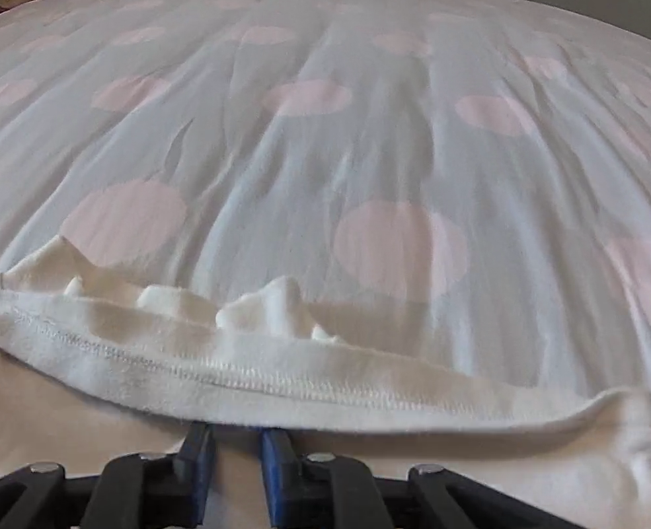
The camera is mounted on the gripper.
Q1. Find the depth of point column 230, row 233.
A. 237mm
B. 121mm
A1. A

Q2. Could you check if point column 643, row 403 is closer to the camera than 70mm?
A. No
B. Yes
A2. A

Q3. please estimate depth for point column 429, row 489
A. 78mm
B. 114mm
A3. A

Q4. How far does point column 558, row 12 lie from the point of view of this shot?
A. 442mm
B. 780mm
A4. B

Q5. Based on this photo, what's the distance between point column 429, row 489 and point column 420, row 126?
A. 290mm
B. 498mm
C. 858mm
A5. A

